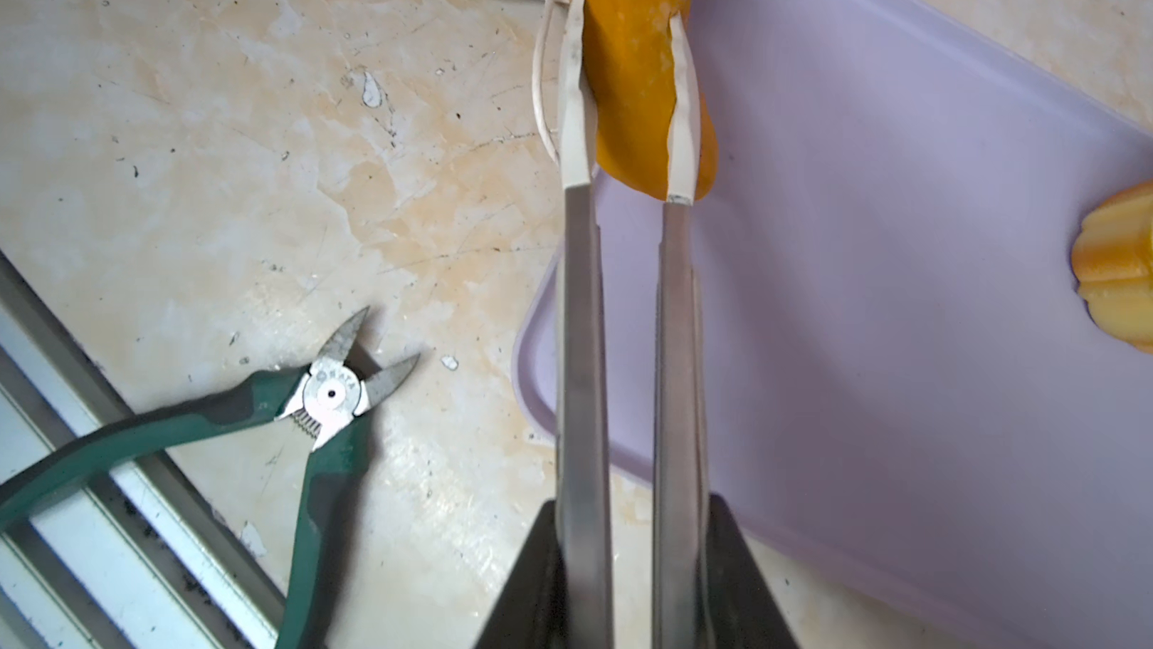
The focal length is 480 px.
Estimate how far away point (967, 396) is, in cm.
24.5
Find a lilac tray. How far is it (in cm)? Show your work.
Pixel: (1011, 472)
Endpoints: (847, 584), (1073, 89)
Span in the image = sqrt((1073 - 847)^2 + (584 - 89)^2) = 544 px
Physical span: about 28.3 cm
Depth = focal length * physical span / span in the image = 480 * 28.3 / 544 = 25.0 cm
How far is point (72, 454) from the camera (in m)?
0.177
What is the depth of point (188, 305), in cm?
20.6
